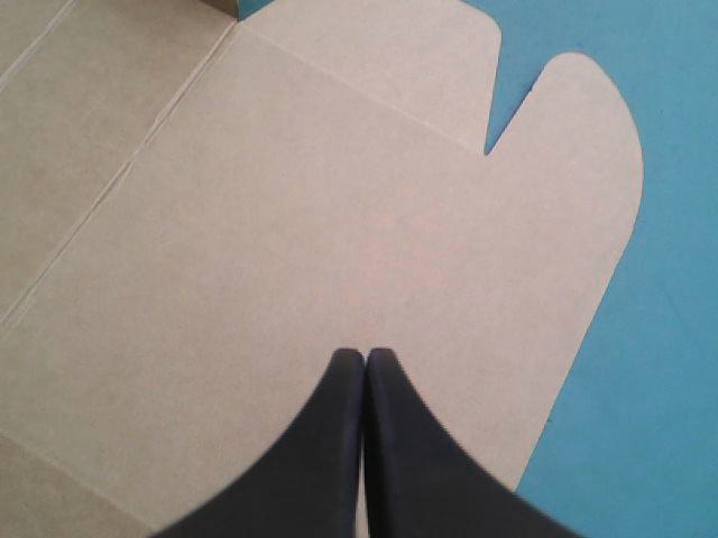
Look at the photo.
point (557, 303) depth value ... 0.328 meters
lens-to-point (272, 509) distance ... 0.064 meters
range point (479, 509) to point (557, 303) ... 0.283 meters
